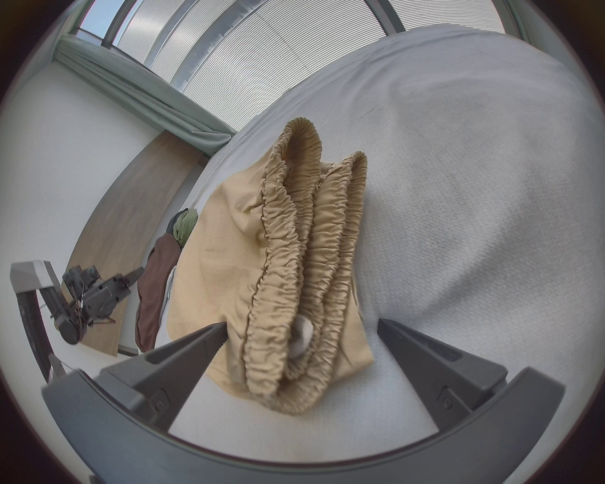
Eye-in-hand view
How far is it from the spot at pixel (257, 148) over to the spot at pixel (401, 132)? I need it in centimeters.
~32.7cm
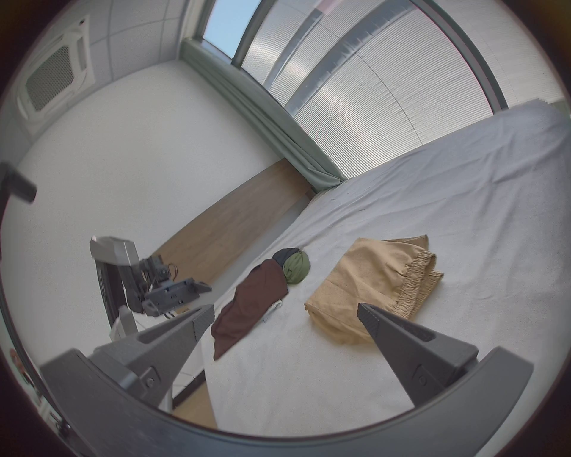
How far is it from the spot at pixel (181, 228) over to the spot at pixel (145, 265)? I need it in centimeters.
~73.1cm
